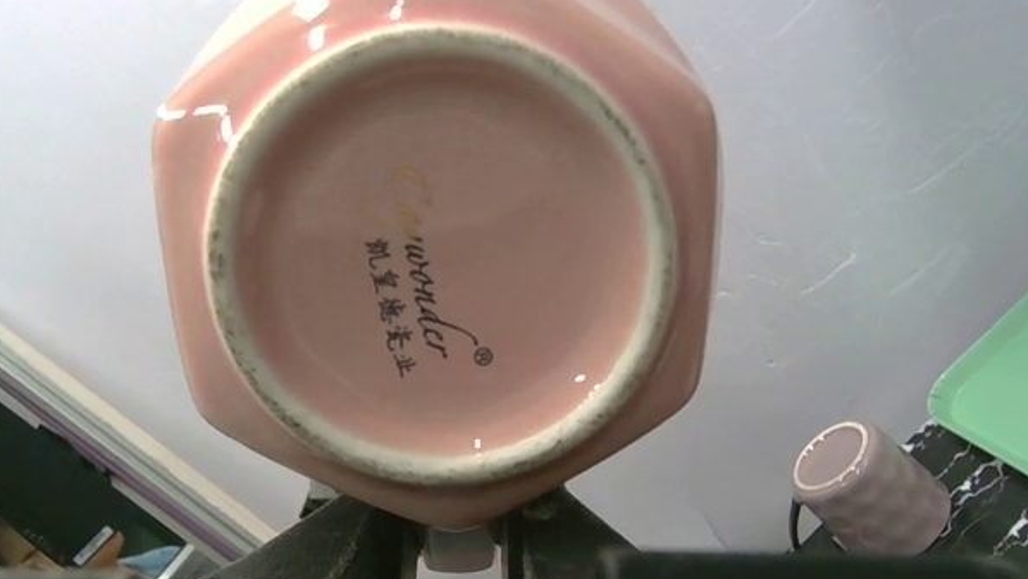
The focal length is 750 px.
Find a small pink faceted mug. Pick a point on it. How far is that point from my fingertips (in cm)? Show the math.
Where the fingertips would meet: pixel (459, 451), depth ≈ 14.9 cm
Small pink faceted mug: pixel (439, 152), depth ≈ 8.0 cm
Forward = object depth − fingertip depth = 8.0 − 14.9 = -6.9 cm
Right of the fingertips ≈ 0.1 cm
Down from the fingertips ≈ -4.0 cm
Distance = √(forward² + right² + down²) = √((-6.9)² + 0.1² + (-4.0)²) = 8.0 cm
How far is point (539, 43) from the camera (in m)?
0.075
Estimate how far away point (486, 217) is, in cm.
8.3
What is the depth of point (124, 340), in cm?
69.8
